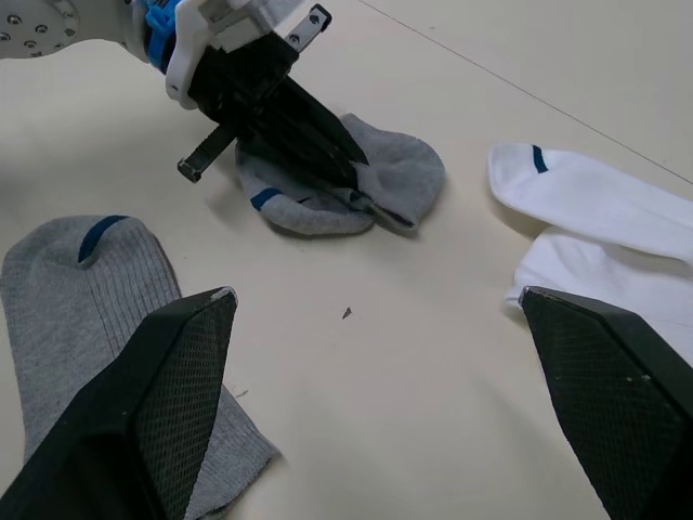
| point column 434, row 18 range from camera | 38.9 centimetres |
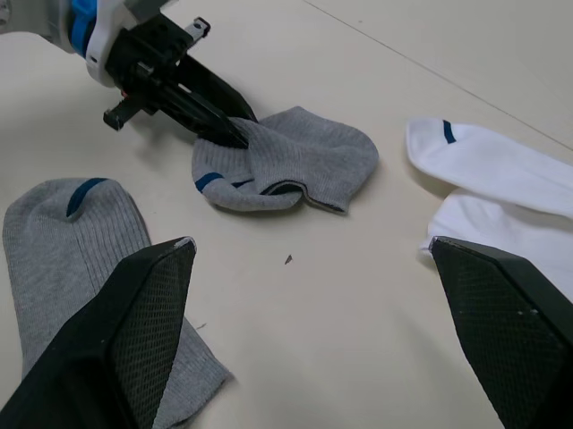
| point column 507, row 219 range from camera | 21.4 centimetres |
